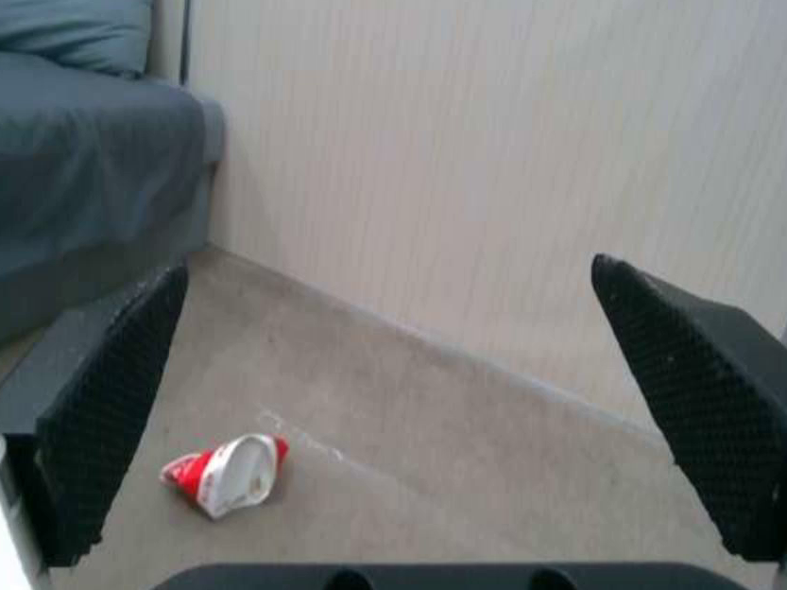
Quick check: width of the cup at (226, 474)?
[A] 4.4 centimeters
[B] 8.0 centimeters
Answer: B
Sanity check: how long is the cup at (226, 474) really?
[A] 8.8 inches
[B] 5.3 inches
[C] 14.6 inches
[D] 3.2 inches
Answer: B
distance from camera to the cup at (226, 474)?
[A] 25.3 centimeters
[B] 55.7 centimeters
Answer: B
